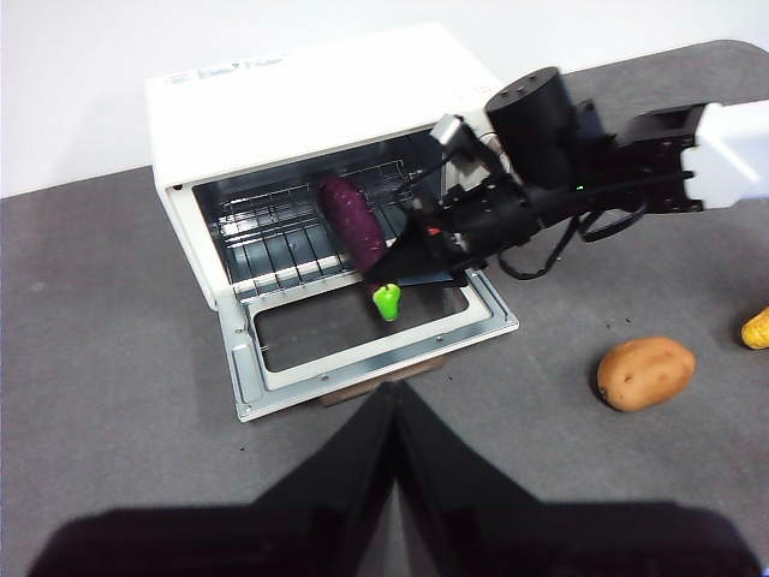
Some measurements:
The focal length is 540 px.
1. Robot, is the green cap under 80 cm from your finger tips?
yes
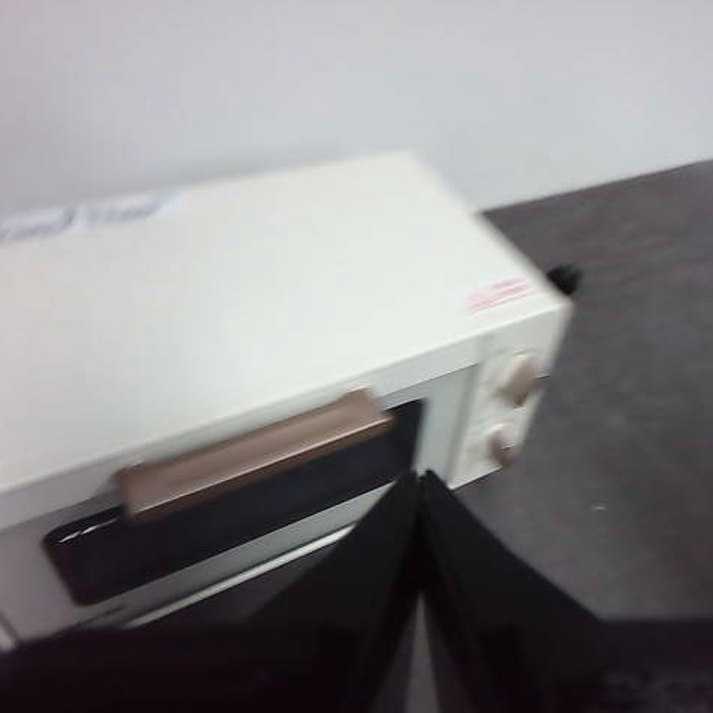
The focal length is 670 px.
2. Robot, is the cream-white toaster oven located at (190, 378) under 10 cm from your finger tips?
no
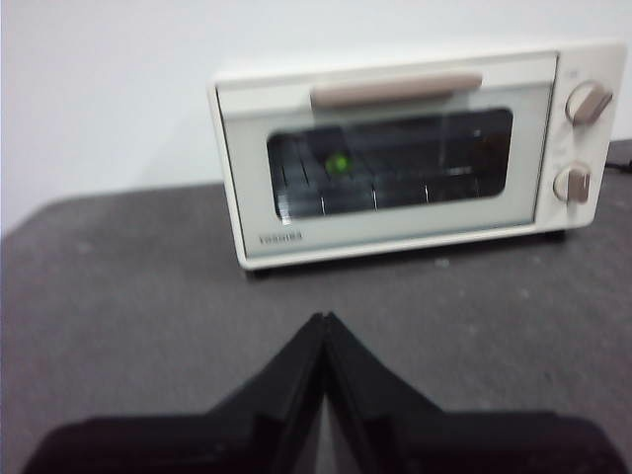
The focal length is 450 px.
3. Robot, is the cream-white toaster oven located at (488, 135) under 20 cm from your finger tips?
no
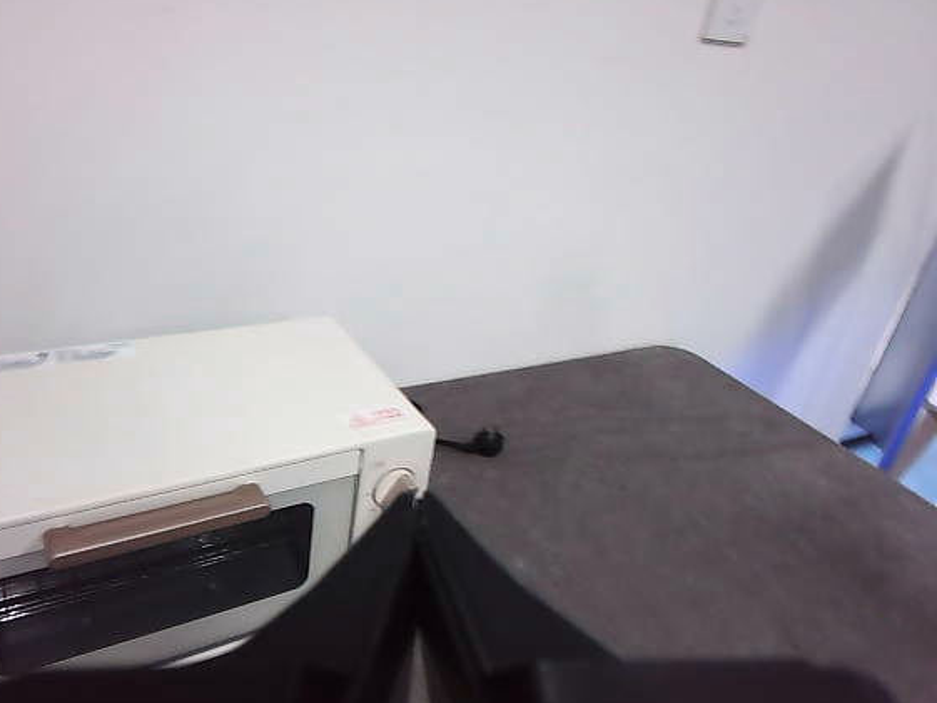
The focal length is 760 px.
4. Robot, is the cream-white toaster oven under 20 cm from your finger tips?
no
